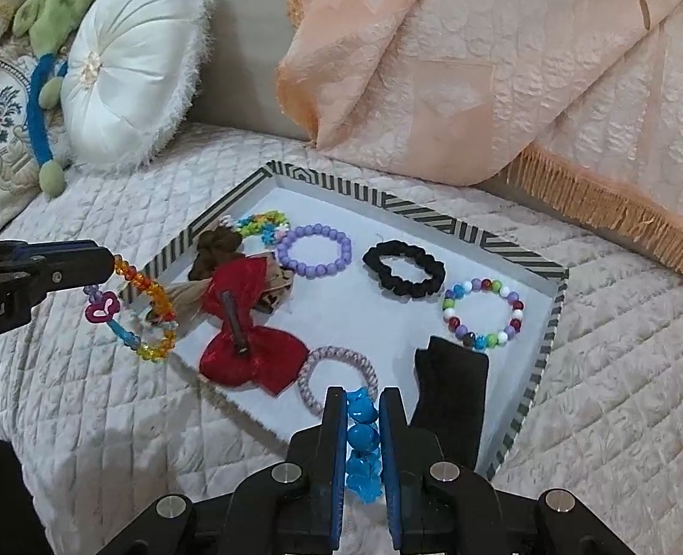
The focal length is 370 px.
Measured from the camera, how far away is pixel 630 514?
0.164 meters

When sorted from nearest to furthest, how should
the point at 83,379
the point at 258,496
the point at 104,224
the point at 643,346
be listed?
the point at 258,496 → the point at 643,346 → the point at 83,379 → the point at 104,224

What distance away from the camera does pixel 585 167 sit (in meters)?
0.287

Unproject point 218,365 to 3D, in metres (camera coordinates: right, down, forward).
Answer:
(-0.092, 0.065, 0.263)

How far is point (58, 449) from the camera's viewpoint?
233 millimetres

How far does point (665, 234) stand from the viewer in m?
0.272

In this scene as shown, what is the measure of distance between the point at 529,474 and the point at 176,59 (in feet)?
2.029

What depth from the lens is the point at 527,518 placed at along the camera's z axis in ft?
0.197

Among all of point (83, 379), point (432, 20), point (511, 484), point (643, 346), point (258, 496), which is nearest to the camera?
point (258, 496)

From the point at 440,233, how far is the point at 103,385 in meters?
0.337

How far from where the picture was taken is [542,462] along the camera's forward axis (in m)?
0.206

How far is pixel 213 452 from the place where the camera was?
235 mm

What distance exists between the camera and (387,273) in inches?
12.13

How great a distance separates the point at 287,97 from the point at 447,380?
38.0 centimetres

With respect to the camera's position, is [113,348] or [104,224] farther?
[104,224]

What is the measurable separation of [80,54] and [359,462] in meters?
0.765

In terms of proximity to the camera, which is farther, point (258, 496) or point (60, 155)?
point (60, 155)

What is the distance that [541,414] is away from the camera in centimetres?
22.9

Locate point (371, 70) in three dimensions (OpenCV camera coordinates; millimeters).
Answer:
(31, -226, 362)

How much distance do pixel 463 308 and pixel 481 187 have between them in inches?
6.88

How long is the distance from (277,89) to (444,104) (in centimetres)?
20.2

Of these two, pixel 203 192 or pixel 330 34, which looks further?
pixel 203 192

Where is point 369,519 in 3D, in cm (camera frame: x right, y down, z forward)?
(1.6, 15.1, 19.8)
